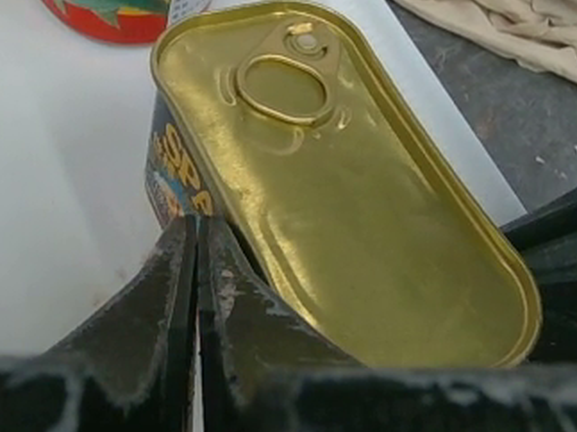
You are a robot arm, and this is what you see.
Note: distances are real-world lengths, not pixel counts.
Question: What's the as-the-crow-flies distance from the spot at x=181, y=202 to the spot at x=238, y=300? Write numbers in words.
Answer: Seven centimetres.

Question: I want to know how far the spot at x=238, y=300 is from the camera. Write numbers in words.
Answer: Ten centimetres.

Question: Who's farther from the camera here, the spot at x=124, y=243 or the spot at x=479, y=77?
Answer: The spot at x=479, y=77.

